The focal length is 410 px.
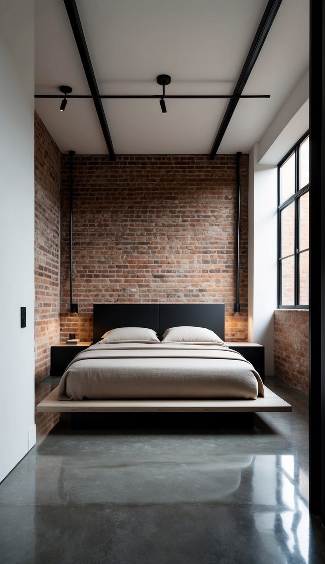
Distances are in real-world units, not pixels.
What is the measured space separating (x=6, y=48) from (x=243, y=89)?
275 centimetres

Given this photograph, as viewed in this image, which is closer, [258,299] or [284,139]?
[284,139]

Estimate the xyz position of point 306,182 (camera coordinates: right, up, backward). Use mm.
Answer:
(1762, 1220, -4988)

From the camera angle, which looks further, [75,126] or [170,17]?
[75,126]

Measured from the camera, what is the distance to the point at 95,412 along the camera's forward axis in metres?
3.36

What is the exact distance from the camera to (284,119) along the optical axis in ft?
15.4

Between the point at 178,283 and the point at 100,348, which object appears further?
the point at 178,283

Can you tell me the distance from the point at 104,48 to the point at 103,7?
0.48 metres

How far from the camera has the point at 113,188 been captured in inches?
247

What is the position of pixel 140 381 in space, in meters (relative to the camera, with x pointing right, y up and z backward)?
(-0.18, -0.82, -3.36)

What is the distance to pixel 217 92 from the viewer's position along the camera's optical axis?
443cm

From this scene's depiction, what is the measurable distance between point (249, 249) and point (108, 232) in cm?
216

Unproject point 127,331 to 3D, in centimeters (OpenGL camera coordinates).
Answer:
(-46, -66, -541)

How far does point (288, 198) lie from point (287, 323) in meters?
1.68

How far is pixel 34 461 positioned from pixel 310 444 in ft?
5.69

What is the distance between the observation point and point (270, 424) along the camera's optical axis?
3.49 metres

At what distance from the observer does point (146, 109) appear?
4.79 m

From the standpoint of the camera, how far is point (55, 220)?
5.94m

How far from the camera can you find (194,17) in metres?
3.28

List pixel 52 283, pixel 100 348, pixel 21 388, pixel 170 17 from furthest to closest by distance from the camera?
pixel 52 283 > pixel 100 348 > pixel 170 17 > pixel 21 388

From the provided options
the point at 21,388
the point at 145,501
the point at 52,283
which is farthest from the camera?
the point at 52,283

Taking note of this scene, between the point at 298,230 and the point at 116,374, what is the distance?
316 centimetres

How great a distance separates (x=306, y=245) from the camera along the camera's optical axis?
16.2 feet
